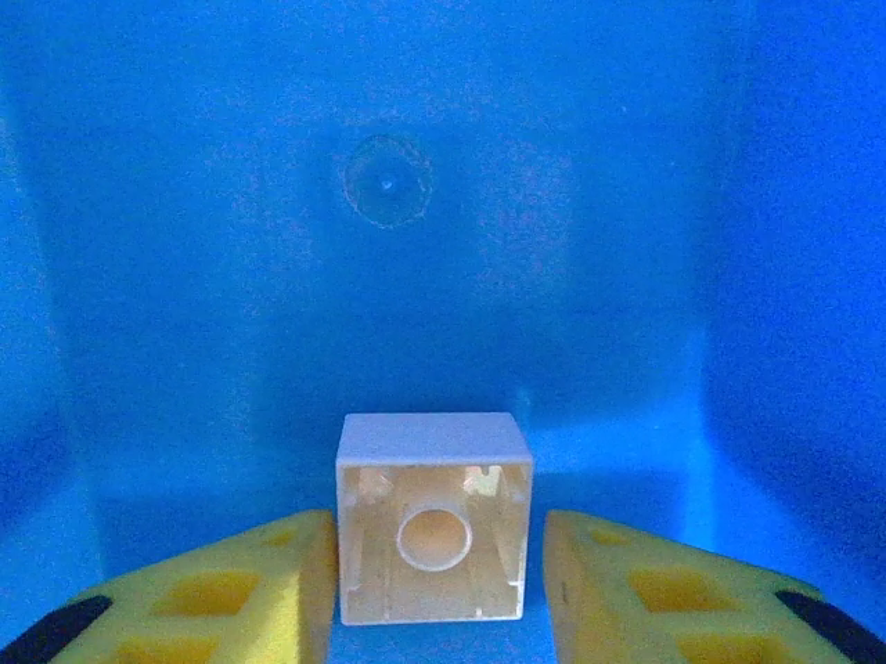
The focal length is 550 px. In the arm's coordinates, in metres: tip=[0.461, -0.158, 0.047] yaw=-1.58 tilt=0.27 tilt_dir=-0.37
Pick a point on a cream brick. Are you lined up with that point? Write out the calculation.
Cream brick: pixel (432, 531)
Where the gripper would land: (439, 539)
Error right in the image ≈ -0.002 m
Error up in the image ≈ 0.004 m
Image right, in the arm's axes = (cos(yaw), sin(yaw)) = (cos(-1.58), sin(-1.58)) = (-0.009, -1.000)
Image up, in the arm's axes = (-sin(yaw), cos(yaw)) = (1.000, -0.009)
Move = error right × image right + error up × image up = -0.002 × (-0.009, -1.000) + 0.004 × (1.000, -0.009) = (0.004, 0.002) m
Goal = tip + move = (0.461, -0.158) + (0.004, 0.002) = (0.465, -0.156) m
Length of the move = √(0.004² + 0.002²) = 0.004 m
Lined up (within 0.02 m)? 0.004 < 0.02, so yes
